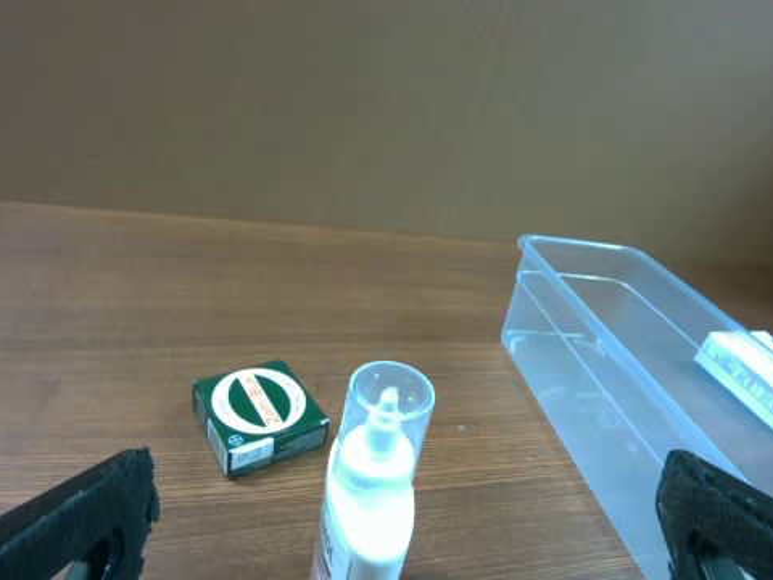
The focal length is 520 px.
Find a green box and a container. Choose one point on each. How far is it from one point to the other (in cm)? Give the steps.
Green box: at (260, 416), depth ≈ 31.1 cm
Container: at (575, 308), depth ≈ 36.8 cm
Gap in the image plane ≈ 21.5 cm
Depth gap = 36.8 - 31.1 = 5.7 cm
Distance = √(gap in the image plane² + depth gap²) = √(21.5² + 5.7²) = 22.2 cm
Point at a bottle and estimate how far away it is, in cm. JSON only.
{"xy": [388, 403], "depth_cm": 17.6}
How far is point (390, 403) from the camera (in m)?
0.18
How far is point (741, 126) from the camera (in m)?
0.69
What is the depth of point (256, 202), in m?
0.59
